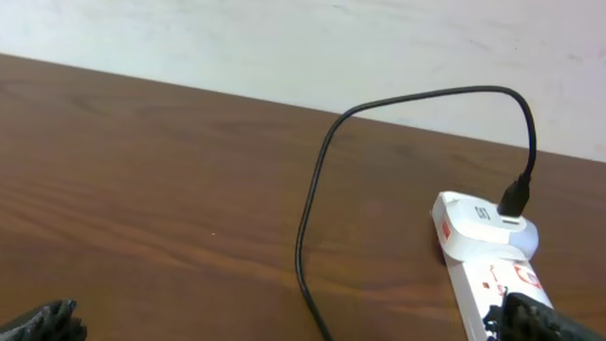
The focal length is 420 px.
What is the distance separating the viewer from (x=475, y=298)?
0.304 metres

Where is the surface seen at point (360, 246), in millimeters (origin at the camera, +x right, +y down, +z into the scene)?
(48, 65, 359)

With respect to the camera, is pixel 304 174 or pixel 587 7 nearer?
pixel 304 174

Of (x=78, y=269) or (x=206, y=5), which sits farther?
(x=206, y=5)

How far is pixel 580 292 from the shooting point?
0.366 metres

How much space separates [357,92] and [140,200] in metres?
0.353

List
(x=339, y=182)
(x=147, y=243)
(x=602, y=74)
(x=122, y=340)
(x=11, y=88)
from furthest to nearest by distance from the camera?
(x=602, y=74)
(x=11, y=88)
(x=339, y=182)
(x=147, y=243)
(x=122, y=340)

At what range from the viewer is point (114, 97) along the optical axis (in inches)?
21.48

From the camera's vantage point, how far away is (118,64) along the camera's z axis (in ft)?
1.972

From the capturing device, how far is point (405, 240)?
14.76 inches

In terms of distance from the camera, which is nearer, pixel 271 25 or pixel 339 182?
pixel 339 182

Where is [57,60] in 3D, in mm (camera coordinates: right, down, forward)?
(-365, -165, 607)

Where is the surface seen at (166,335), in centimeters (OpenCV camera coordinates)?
(-8.7, 10.5, 25.9)

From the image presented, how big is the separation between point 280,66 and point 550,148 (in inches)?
15.97

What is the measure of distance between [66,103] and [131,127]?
0.110 m

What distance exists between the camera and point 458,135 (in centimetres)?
58.7

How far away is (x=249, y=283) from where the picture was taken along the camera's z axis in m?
0.307

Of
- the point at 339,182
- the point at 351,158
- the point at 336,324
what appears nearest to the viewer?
the point at 336,324

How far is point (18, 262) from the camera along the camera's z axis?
0.950 ft

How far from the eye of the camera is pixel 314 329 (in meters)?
0.281

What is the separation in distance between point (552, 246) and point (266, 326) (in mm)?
298

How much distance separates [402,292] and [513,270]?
0.277 feet

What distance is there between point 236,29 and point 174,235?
1.105ft
